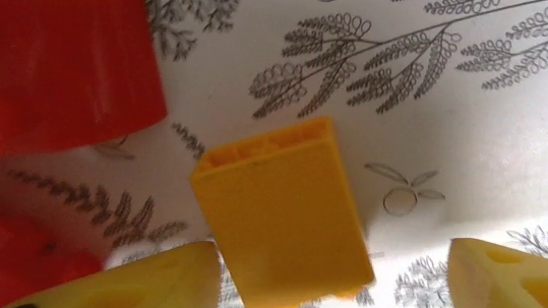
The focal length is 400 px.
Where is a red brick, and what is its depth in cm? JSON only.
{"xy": [73, 61], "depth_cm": 7.5}
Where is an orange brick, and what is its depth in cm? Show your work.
Pixel: (283, 213)
Opposite edges: (257, 137), (304, 302)
Size in pixels = sqrt((304 - 257)^2 + (302 - 137)^2) = 172 px
Real size: about 4.0 cm
Distance from the camera = focal length * real size / size in pixels = 400 * 4.0 / 172 = 9.3 cm
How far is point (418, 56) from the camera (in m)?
0.091
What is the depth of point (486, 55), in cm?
9.2
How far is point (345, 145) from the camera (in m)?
0.097
